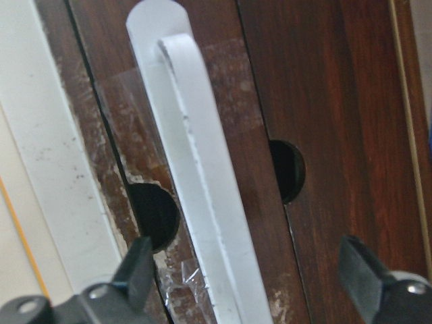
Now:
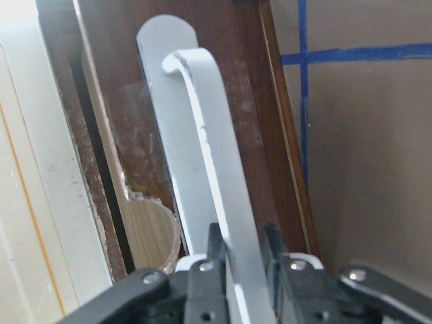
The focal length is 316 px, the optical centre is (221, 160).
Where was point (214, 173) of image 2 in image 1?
moved
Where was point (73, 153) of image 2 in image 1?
[74, 130]
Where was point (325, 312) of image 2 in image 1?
on the gripper
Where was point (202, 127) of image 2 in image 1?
moved
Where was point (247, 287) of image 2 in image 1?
out of view
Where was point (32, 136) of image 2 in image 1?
[5, 103]
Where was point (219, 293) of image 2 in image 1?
on the gripper
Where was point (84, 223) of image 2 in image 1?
[98, 238]
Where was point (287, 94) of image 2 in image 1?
[413, 25]
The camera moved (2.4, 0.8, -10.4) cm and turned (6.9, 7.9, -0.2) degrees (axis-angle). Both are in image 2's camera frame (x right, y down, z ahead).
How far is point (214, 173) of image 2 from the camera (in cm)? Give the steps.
Same point in image 1: it moved, so can't triangulate
Depth ~ 12.5 cm
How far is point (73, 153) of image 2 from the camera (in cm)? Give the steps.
Same point in image 1: (74, 130)
Lens distortion: small
Corrected for the turn = (74, 130) rotated by (-6.9, -7.9, 0.2) degrees = (18, 167)
Disparity in x = 18 - 73 = -55 px
Pixels from centre = 18 - 221 = -203 px
Depth = (focal length * move right - pixels from centre * move ahead) / disparity = (316 * 2.4 - (-203) * (-10.4)) / (-55) = (758.4 - 2111.2) / (-55) = -1352.8 / (-55) = 24.6 cm
